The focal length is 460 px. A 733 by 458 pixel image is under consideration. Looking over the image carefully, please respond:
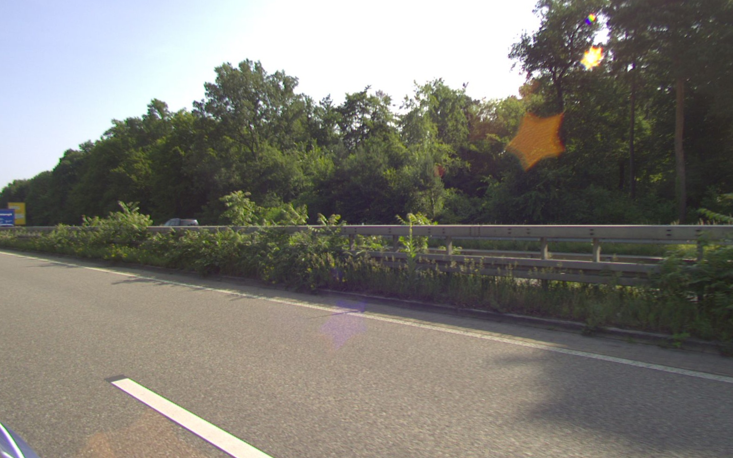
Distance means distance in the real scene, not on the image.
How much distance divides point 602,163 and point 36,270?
33.3 m

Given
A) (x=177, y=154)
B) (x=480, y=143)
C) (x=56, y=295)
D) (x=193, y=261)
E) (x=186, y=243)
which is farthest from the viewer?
(x=177, y=154)

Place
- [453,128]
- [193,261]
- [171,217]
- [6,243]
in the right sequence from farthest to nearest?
[171,217] > [453,128] > [6,243] > [193,261]

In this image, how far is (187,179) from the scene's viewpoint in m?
73.0

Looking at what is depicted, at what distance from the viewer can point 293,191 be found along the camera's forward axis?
6565 cm

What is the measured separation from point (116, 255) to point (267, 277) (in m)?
9.30

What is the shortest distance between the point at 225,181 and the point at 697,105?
5014 centimetres

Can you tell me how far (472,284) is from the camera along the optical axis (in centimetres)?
776

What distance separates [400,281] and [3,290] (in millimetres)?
9425

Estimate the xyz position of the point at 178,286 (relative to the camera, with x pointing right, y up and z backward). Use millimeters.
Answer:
(-4467, -1311, -11299)

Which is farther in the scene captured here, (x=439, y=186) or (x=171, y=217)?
(x=171, y=217)

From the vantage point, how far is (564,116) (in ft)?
111

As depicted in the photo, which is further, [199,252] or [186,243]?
[186,243]

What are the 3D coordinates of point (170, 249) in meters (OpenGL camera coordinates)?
(-6.37, -0.65, -15.38)

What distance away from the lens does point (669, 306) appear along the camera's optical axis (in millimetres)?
5550

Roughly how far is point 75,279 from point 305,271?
7.50 metres

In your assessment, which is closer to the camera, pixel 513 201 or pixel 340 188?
pixel 513 201

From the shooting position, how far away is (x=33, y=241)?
2834cm

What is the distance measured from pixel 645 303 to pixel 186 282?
10268mm

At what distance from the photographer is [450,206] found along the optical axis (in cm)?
4290

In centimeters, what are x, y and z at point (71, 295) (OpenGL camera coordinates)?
(-628, -138, -1017)

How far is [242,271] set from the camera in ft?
39.3

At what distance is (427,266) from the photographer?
28.0ft
